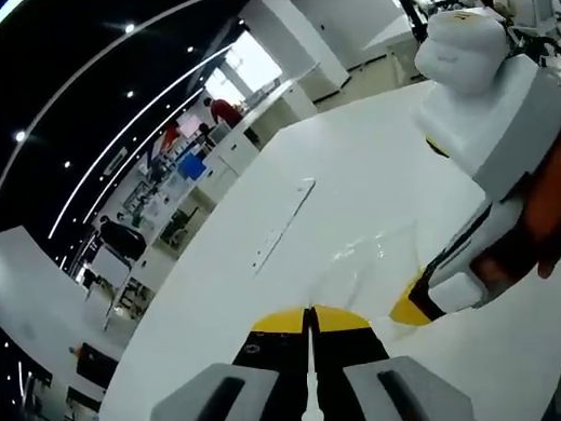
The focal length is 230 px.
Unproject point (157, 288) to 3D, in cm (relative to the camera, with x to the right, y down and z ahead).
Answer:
(-122.5, 77.3, 190.6)

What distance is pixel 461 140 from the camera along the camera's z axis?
0.201 ft

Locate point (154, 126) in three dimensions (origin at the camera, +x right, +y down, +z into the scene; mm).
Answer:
(-3447, -2163, 5110)

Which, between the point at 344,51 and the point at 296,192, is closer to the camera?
the point at 296,192

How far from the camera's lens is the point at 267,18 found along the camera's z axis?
3.00 metres

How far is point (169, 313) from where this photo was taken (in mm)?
694

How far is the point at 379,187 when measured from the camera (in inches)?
16.38

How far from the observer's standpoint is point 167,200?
7.246 feet

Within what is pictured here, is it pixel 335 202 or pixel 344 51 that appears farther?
pixel 344 51

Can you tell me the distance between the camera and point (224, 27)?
3651 millimetres

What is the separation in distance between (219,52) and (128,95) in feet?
8.14

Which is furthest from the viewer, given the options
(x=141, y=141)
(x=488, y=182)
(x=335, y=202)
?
(x=141, y=141)

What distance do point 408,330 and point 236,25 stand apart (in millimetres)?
5755

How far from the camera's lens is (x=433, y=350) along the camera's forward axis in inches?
6.96

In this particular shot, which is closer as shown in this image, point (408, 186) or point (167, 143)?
point (408, 186)

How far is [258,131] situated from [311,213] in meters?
3.38

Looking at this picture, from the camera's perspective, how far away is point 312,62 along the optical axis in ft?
11.08

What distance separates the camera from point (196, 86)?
5462 millimetres

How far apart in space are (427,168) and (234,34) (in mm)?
5813

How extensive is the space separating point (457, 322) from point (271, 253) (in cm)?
41.0

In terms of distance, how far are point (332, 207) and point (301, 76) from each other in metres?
3.25

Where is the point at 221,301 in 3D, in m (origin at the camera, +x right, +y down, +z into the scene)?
(-0.154, 0.230, 0.530)

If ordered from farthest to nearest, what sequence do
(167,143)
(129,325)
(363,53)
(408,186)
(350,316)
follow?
(167,143)
(363,53)
(129,325)
(408,186)
(350,316)
